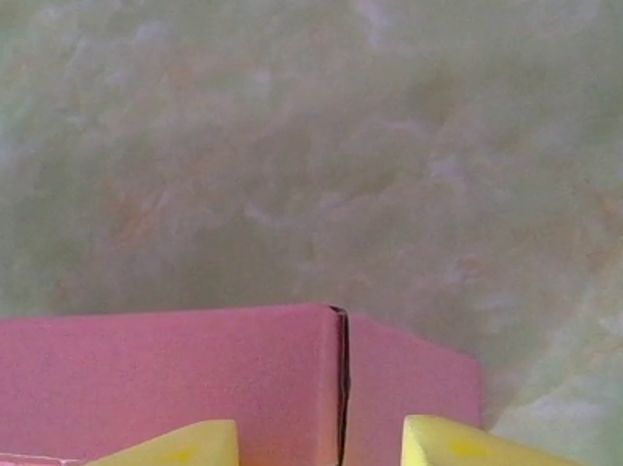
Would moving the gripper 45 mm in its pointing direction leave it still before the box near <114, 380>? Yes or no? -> no
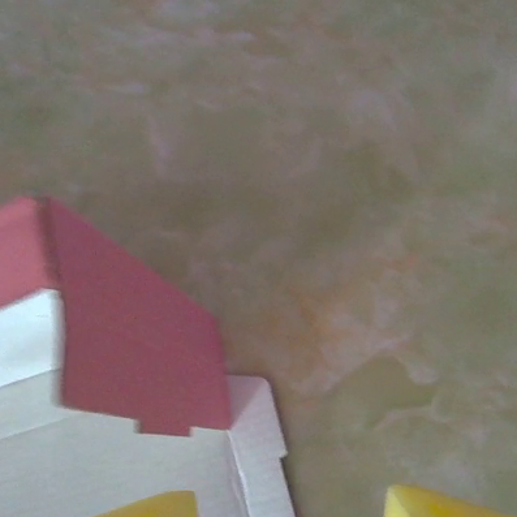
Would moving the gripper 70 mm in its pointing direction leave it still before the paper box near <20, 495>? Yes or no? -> yes
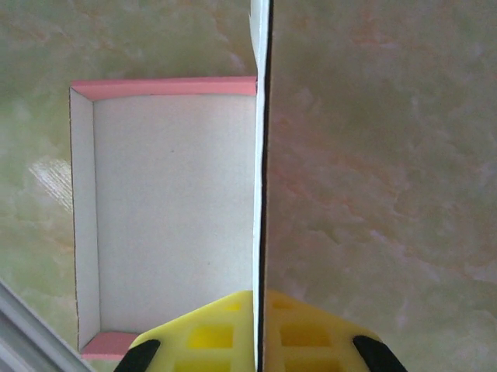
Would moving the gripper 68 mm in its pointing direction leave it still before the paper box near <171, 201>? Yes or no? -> yes
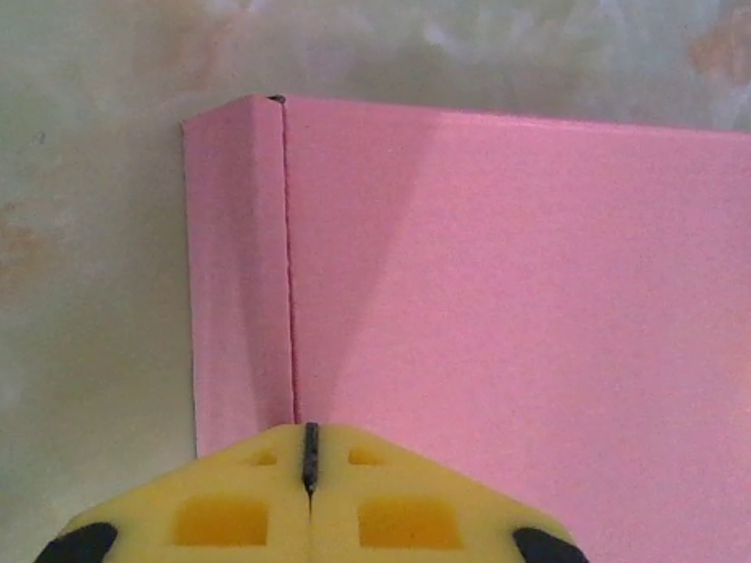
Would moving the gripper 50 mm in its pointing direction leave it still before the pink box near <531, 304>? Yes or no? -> no
